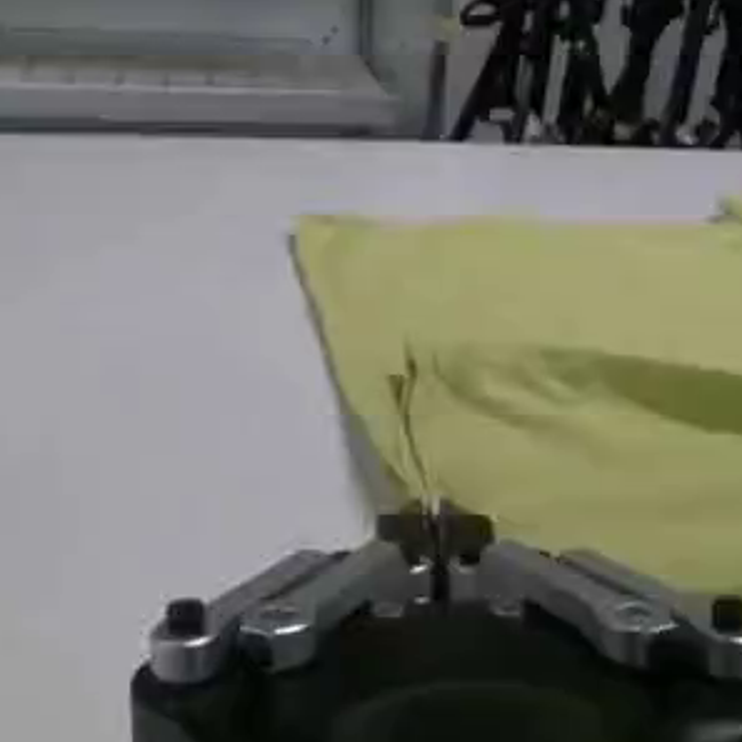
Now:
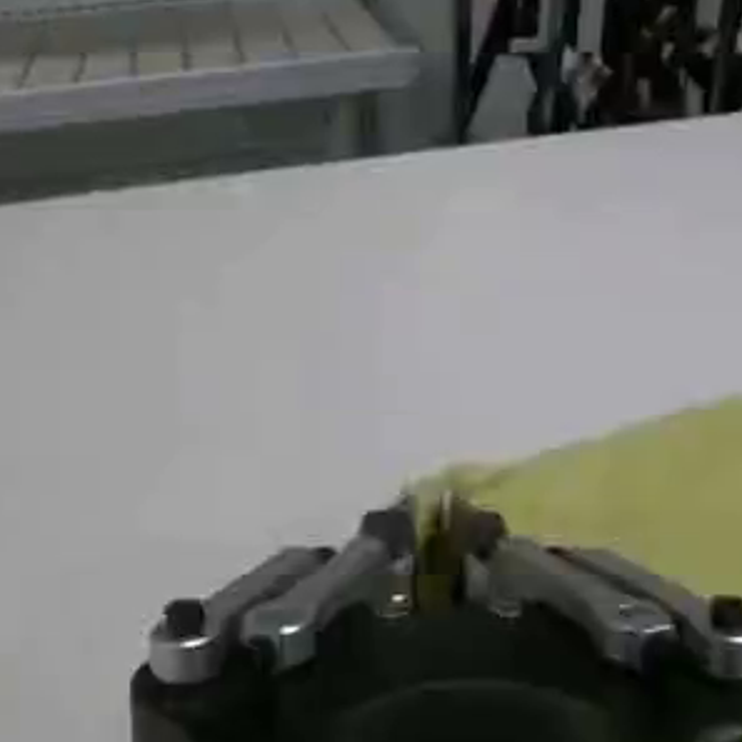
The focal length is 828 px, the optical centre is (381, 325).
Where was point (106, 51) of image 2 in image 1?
[143, 69]
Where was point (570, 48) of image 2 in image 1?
[535, 118]
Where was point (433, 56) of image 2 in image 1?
[411, 110]
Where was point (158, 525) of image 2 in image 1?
[166, 284]
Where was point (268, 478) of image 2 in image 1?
[237, 274]
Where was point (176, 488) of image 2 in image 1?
[178, 271]
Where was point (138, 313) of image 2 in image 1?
[161, 198]
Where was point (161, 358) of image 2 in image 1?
[175, 219]
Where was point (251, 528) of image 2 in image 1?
[223, 290]
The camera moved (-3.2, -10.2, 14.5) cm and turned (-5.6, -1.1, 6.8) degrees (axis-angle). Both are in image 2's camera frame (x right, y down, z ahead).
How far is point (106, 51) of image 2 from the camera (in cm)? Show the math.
In image 1: (143, 69)
Lens distortion: small
With the camera's turn undone = (143, 69) rotated by (5.6, 1.1, -6.8) degrees = (118, 10)
Disparity in y = 10 - 51 = -41 px
Pixels from centre = 10 - 325 = -315 px
Depth = (focal length × move down - pixels from centre × move ahead) / disparity = (828 × (-10.2) - (-315) × 14.5) / (-41) = (-8445.6 - (-4567.5)) / (-41) = -3878.1 / (-41) = 94.6 cm
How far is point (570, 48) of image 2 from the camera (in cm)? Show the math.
In image 1: (535, 118)
Lens distortion: small
With the camera's turn undone = (535, 118) rotated by (5.6, 1.1, -6.8) degrees = (525, 10)
Disparity in x = 525 - 570 = -45 px
Pixels from centre = 525 - 381 = 144 px
Depth = (focal length × move right - pixels from centre × move ahead) / disparity = (828 × (-3.2) - 144 × 14.5) / (-45) = (-2649.6 - 2088) / (-45) = -4737.6 / (-45) = 105.3 cm
